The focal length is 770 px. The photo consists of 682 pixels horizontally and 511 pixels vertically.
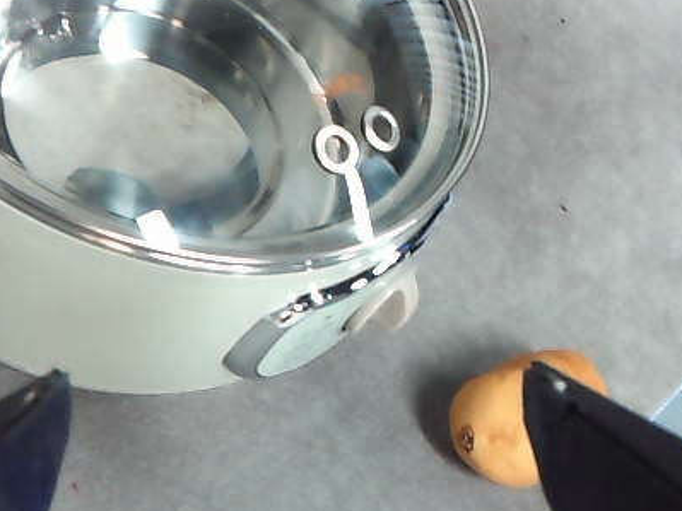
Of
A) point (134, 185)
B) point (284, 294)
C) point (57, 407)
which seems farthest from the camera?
point (134, 185)

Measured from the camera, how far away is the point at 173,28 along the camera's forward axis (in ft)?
1.292

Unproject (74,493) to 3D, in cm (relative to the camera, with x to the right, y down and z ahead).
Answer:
(-10.9, 9.7, 31.5)

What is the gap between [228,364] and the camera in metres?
0.298

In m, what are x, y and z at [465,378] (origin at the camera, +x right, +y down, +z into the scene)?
(0.067, 0.067, 0.426)

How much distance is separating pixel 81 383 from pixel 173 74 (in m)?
0.180

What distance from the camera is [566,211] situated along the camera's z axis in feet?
1.722

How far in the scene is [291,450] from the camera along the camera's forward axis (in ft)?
1.196

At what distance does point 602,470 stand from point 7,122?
31.1cm

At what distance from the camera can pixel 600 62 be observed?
0.625m

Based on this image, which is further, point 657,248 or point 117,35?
point 657,248

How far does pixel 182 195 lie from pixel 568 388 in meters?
0.286

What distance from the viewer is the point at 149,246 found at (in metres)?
0.222

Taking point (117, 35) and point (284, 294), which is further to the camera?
point (117, 35)

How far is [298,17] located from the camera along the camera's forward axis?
0.388 metres

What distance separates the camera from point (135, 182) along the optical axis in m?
0.371

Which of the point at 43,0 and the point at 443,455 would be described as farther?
the point at 443,455

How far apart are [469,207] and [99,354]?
27.6cm

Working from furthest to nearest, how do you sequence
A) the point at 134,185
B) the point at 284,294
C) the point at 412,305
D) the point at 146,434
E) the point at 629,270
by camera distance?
the point at 629,270 → the point at 134,185 → the point at 146,434 → the point at 412,305 → the point at 284,294

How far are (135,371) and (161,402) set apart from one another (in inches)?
2.32

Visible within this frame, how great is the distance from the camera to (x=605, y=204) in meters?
0.544

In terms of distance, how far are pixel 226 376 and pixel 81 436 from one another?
7.0 centimetres

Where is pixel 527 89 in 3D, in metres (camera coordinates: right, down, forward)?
(0.135, -0.120, 0.569)
